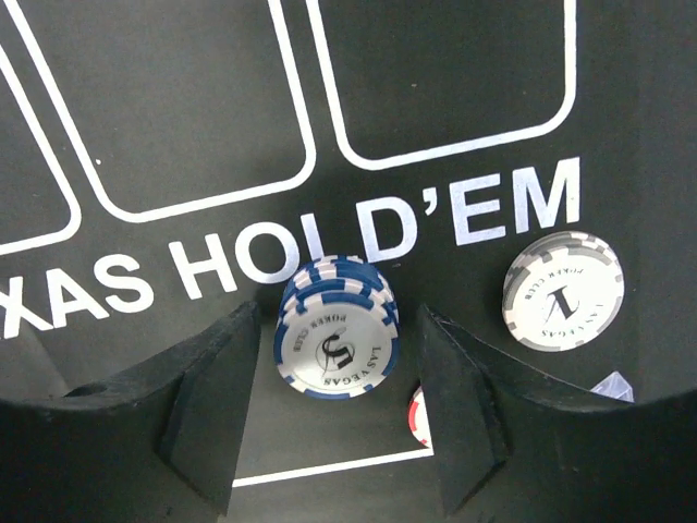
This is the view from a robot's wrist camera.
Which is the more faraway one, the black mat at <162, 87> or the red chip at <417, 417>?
Probably the red chip.
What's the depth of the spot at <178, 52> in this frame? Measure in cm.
I'd estimate 11.9 centimetres.
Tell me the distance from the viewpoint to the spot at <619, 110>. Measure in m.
Estimated at 0.127 metres.
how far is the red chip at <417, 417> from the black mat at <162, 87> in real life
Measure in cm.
I get 14.5 centimetres.
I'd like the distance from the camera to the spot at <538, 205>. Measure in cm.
Looks like 13.9 centimetres.
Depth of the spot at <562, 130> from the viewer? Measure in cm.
I'd estimate 12.9 centimetres.
